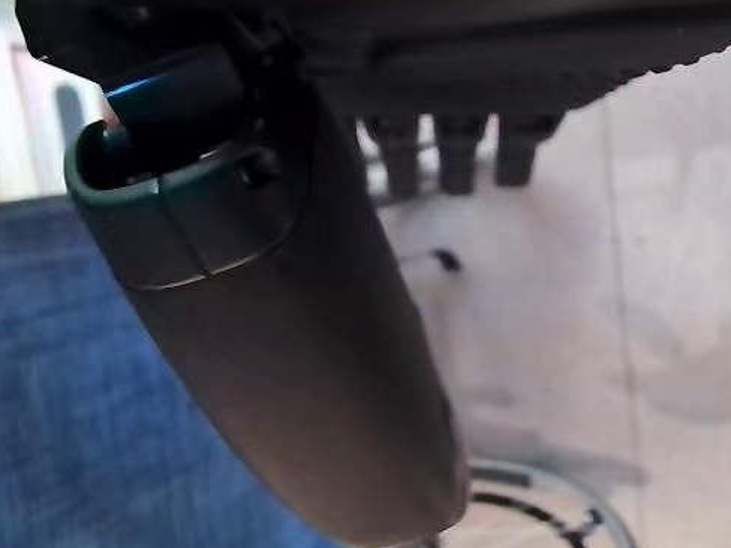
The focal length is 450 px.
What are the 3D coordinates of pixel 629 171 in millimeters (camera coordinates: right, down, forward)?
(351, -136, 569)

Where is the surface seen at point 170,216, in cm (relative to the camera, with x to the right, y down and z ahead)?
(-2.4, -0.7, 5.7)

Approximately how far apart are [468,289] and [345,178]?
26.56 inches

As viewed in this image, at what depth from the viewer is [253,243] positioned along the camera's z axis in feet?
0.198

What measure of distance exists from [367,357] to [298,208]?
0.029 m

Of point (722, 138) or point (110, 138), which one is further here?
point (722, 138)

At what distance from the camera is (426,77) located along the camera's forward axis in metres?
0.064

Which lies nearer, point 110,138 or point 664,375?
point 110,138

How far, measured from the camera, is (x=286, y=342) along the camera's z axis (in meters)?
0.070

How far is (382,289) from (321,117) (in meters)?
0.030

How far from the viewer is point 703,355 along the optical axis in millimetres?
567

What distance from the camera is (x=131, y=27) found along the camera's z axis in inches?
2.09

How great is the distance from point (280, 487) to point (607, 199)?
0.625 metres

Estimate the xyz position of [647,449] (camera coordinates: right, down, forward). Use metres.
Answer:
(0.403, 0.251, 0.623)

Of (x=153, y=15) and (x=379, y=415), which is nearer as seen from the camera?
(x=153, y=15)

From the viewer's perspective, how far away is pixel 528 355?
68.7 centimetres

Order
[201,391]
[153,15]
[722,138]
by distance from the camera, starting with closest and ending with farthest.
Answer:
[153,15] < [201,391] < [722,138]

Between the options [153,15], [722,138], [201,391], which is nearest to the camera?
[153,15]

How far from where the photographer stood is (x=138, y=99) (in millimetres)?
54

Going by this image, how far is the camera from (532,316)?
0.672 metres

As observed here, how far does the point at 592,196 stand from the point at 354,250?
625 millimetres

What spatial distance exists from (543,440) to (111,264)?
755 millimetres

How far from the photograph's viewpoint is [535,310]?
0.669m
